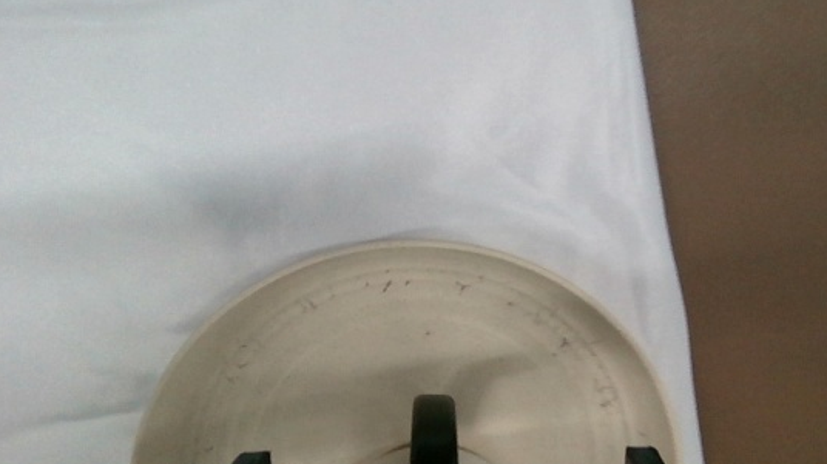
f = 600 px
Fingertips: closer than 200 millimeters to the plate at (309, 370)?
yes
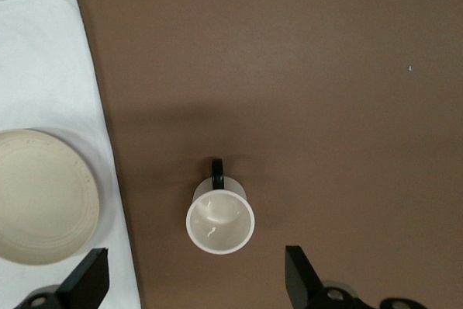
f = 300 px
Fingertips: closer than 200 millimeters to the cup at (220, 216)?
no
